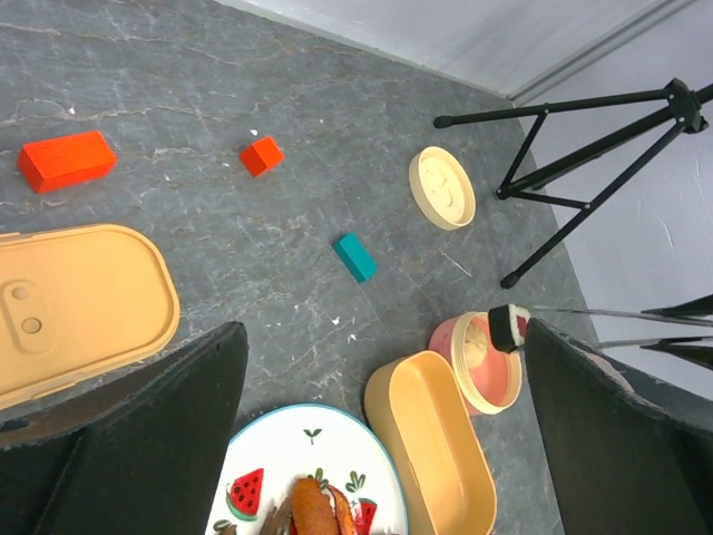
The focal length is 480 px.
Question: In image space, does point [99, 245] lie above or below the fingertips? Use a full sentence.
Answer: In the picture, point [99, 245] is above the fingertips.

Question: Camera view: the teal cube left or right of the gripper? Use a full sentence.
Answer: Horizontally, the teal cube is offset from the gripper to the left.

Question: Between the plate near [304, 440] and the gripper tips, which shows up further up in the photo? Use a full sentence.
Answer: In the photo, the gripper tips appear further up.

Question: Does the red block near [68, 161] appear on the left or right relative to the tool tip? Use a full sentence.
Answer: Aligning the TCP with the red block near [68, 161] requires a shift to the left.

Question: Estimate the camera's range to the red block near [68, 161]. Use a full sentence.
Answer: The camera is separated from the red block near [68, 161] by 32.4 centimeters.

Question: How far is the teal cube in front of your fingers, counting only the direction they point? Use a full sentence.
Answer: Along where the gripper points, the separation between its tips and the teal cube is 24.5 centimeters.

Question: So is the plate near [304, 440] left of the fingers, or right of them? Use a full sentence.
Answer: Measured against the claw, the plate near [304, 440] lies left.

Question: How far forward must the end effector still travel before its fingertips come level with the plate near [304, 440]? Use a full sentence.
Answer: Along the tool axis, the plate near [304, 440] sits beyond the tool tip by 6.4 centimeters.

